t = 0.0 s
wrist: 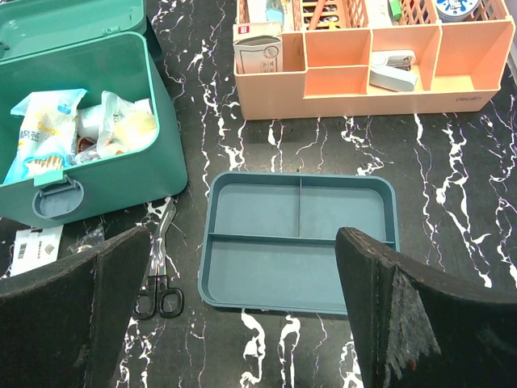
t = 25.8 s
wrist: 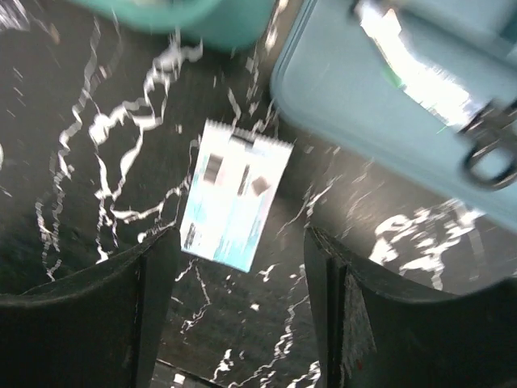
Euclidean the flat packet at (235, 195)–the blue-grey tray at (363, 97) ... 11 centimeters.
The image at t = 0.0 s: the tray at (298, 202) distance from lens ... 40 centimeters.
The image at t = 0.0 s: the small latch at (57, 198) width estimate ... 5 centimeters.
